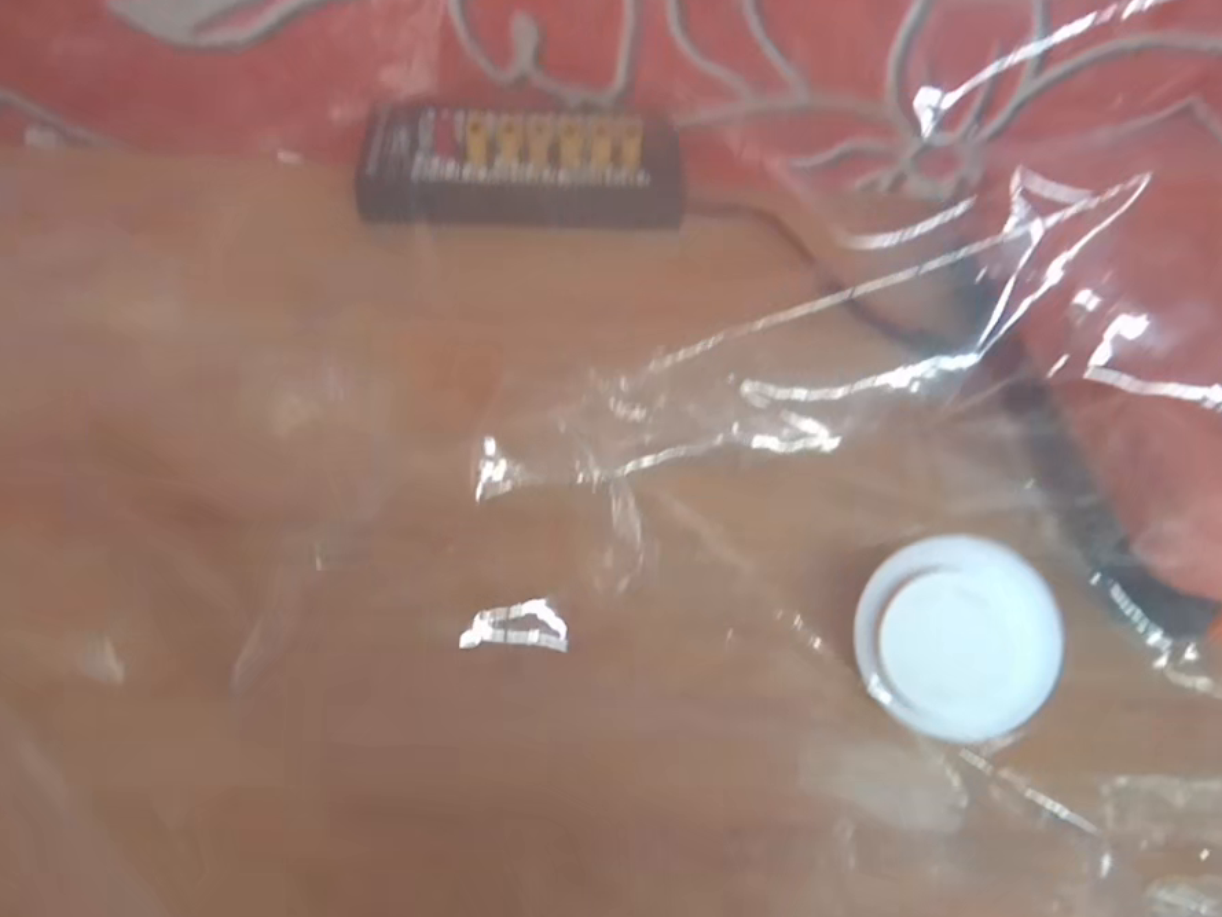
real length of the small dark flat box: 144 millimetres
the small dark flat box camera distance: 404 millimetres
